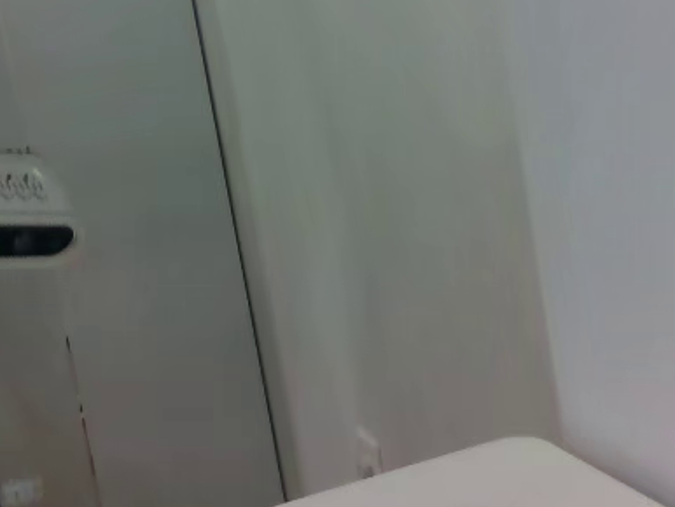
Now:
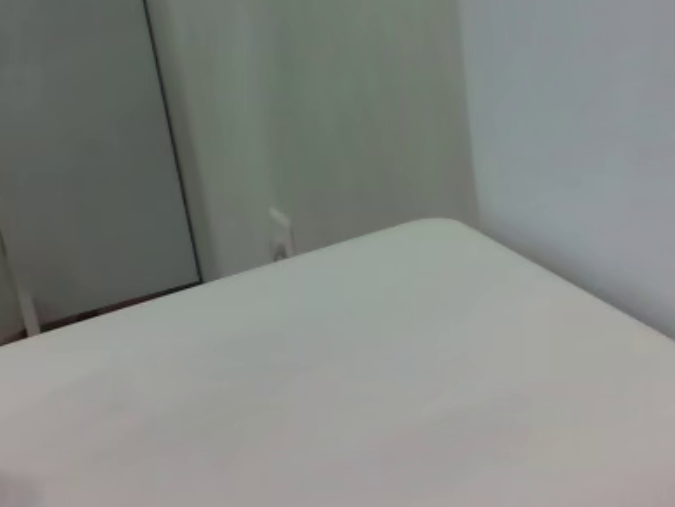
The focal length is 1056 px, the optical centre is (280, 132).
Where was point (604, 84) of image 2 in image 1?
[667, 307]
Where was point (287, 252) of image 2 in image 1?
[376, 471]
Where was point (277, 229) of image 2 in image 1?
[365, 450]
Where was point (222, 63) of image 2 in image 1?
[309, 281]
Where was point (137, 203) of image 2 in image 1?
[224, 421]
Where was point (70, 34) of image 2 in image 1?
[164, 252]
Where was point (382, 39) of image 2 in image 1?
[463, 259]
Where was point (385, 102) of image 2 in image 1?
[468, 320]
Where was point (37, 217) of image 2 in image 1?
[126, 435]
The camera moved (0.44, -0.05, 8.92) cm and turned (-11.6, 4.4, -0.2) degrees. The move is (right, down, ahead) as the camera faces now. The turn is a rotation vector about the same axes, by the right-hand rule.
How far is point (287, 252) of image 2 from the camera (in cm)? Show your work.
Same point in image 1: (376, 471)
Lens distortion: small
With the camera's turn undone = (376, 471) rotated by (11.6, -4.4, 0.2) degrees = (291, 246)
Disparity in y = 246 - 252 = -6 px, too small to triangulate
Depth ~ 178.4 cm
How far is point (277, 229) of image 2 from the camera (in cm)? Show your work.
Same point in image 1: (365, 450)
Lens distortion: small
With the camera's turn undone = (365, 450) rotated by (11.6, -4.4, 0.2) degrees = (281, 227)
Disparity in x = 281 - 277 = 4 px, too small to triangulate
Depth ~ 180.3 cm
